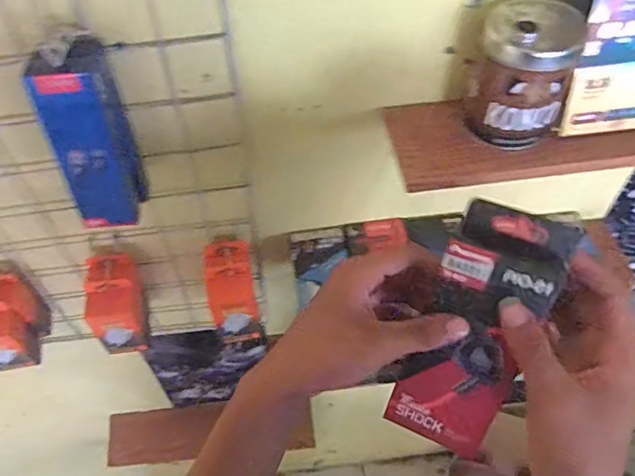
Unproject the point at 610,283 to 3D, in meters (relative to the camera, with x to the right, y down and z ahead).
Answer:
(0.175, 0.028, 0.339)

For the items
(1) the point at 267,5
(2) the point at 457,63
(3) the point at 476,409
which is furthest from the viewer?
(2) the point at 457,63

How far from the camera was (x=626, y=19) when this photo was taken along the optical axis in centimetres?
44.1

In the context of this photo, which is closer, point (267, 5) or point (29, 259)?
point (267, 5)

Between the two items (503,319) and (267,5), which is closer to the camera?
(503,319)

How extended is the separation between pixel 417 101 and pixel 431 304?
0.734 feet

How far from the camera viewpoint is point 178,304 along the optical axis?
0.730 m

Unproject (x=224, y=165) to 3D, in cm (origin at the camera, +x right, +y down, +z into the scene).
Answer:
(-9.8, -7.5, 55.3)

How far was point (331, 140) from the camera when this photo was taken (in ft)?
1.776

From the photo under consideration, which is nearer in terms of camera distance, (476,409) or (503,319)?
(503,319)

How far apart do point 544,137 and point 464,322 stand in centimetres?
21.6

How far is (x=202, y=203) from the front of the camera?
22.82 inches

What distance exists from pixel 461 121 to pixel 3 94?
1.327ft

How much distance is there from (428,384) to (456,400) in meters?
0.022

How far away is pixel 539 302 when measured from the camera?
0.343 m

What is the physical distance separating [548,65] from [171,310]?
1.742 feet

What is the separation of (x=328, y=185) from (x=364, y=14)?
0.620 feet

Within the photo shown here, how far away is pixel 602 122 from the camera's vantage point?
0.488 m

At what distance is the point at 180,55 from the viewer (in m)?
0.451

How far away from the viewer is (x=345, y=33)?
0.463 meters

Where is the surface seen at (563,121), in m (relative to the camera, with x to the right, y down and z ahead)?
(0.205, -0.097, 0.479)

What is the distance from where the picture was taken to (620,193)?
27.01 inches

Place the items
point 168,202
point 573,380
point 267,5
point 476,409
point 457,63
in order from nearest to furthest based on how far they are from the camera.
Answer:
1. point 573,380
2. point 476,409
3. point 267,5
4. point 457,63
5. point 168,202
